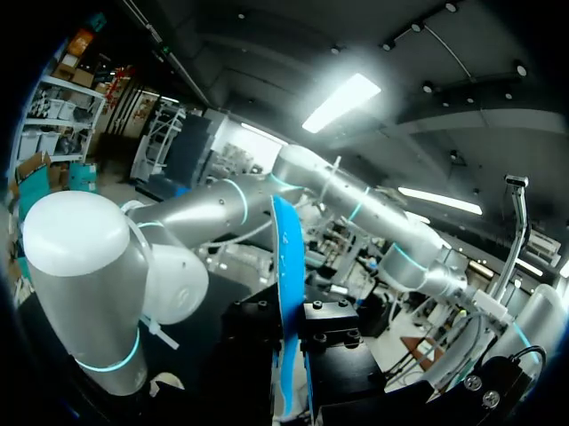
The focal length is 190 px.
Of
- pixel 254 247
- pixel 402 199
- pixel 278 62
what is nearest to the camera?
pixel 254 247

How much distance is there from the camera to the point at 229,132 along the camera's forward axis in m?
4.627

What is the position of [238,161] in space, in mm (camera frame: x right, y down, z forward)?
(-1335, -1506, 4669)

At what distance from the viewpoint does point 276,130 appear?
4.541 meters

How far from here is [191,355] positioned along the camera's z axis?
34.7 cm

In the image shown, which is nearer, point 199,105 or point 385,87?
point 385,87

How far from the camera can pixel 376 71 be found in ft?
5.436

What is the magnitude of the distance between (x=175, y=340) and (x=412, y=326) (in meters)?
3.829

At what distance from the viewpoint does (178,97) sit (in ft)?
11.084

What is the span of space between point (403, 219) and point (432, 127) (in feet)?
8.148

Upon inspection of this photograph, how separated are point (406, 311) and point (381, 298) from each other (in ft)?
7.399

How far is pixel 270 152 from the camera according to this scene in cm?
485.2

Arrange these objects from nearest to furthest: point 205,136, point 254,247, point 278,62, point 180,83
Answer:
1. point 254,247
2. point 205,136
3. point 278,62
4. point 180,83

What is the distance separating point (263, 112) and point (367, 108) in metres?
2.894

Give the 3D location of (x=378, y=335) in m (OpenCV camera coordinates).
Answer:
(1.154, 1.520, 1.902)

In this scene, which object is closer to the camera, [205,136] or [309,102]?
[205,136]

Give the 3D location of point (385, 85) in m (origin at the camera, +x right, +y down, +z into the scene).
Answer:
(1.297, -1.799, 1.826)

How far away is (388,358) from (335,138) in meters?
4.587

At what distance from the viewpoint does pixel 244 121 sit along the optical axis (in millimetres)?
4465

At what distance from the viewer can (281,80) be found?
2709 mm

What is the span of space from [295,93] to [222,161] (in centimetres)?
260.8

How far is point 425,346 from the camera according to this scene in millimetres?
829
